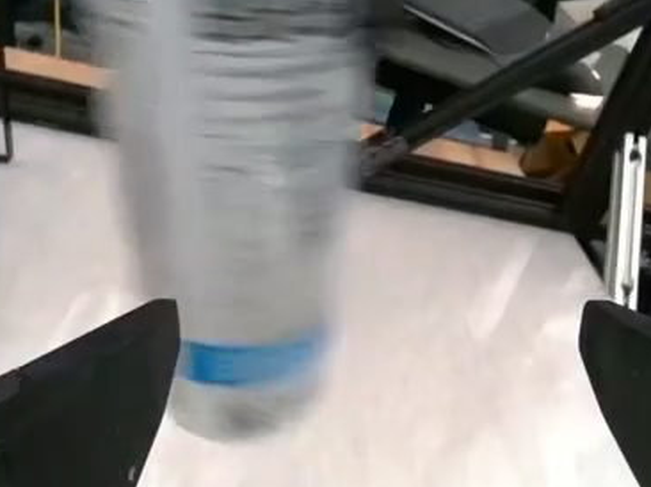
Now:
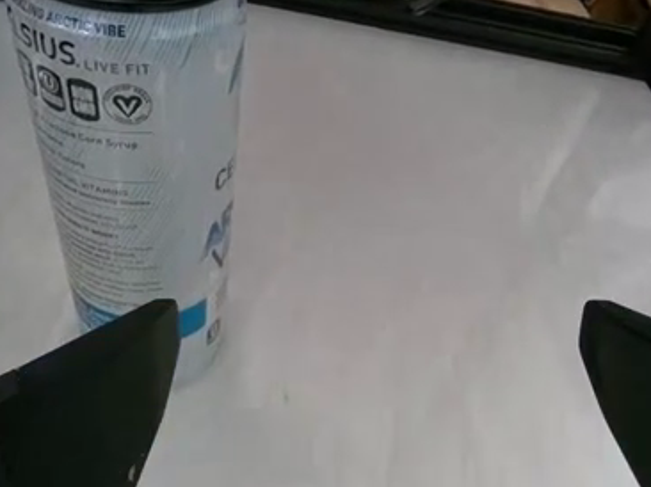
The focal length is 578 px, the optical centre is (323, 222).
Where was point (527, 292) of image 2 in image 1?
[474, 449]
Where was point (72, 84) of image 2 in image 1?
moved
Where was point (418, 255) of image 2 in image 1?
[372, 413]
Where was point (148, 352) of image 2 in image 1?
on the gripper
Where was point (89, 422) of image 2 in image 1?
on the gripper
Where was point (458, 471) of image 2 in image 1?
out of view
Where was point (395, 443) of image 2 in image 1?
out of view
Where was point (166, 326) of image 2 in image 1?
on the gripper
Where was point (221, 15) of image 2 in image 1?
moved
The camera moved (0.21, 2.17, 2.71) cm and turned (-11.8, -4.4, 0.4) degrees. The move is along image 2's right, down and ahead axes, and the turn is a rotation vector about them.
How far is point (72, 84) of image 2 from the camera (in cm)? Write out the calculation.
In image 1: it moved, so can't triangulate
Depth by eye ≈ 13.2 cm
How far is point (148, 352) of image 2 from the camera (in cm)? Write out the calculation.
In image 1: it moves with the camera, so can't triangulate
Depth by eye ≈ 9.3 cm
